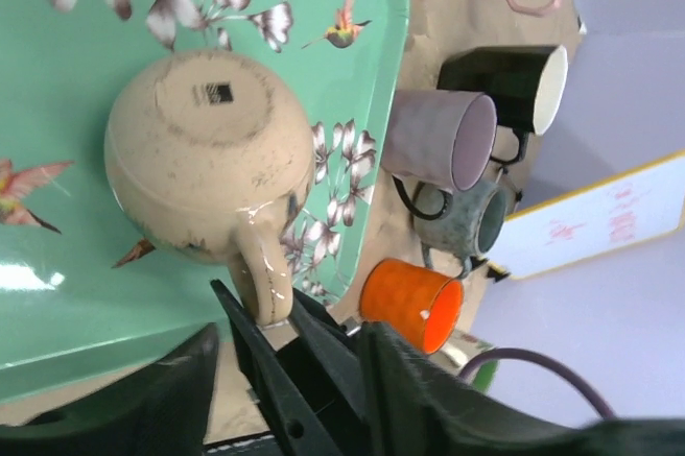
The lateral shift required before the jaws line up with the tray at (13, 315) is 15.7 centimetres to the left.
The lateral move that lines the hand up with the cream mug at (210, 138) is 3.9 centimetres to the left.
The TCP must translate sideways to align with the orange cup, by 10.1 centimetres to the right.
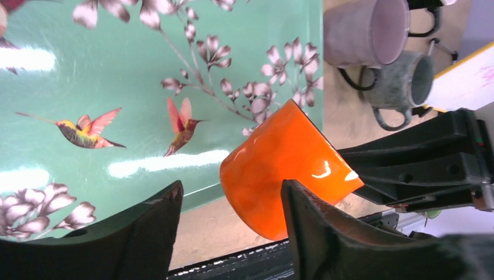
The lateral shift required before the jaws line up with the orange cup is 3.3 centimetres to the right.
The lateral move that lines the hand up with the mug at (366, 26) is 14.4 centimetres to the right.
